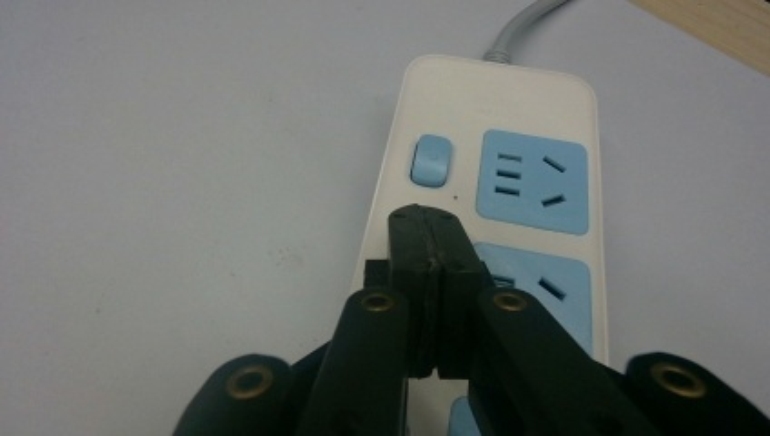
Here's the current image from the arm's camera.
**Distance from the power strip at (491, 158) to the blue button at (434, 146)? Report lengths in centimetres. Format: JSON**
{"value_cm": 2}

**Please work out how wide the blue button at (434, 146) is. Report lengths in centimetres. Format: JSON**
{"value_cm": 1}

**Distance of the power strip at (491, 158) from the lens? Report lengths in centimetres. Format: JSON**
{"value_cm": 13}

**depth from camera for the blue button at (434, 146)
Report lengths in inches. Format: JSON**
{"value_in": 5}

